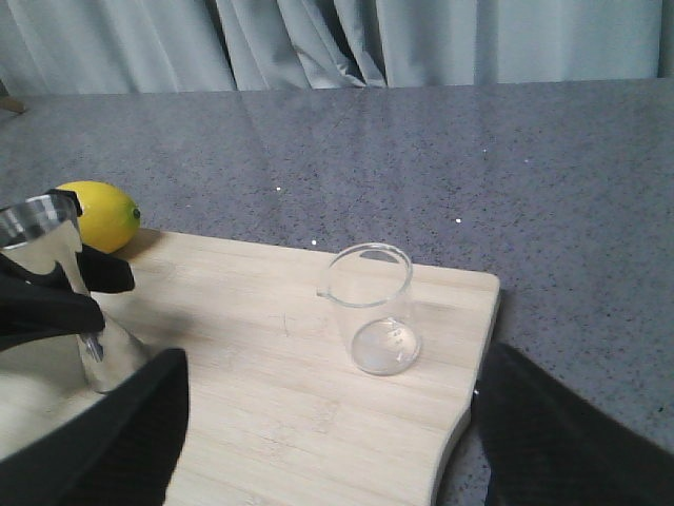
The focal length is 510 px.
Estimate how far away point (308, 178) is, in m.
0.518
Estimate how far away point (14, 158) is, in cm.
71.2
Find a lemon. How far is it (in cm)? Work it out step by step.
Location: (108, 220)
Endpoints: (89, 181), (120, 246)
Span in pixels = sqrt((120 - 89)^2 + (246 - 181)^2) = 72 px
True span: about 5.8 cm
Depth = focal length * true span / span in pixels = 510 * 5.8 / 72 = 41.1 cm
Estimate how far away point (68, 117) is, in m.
0.800
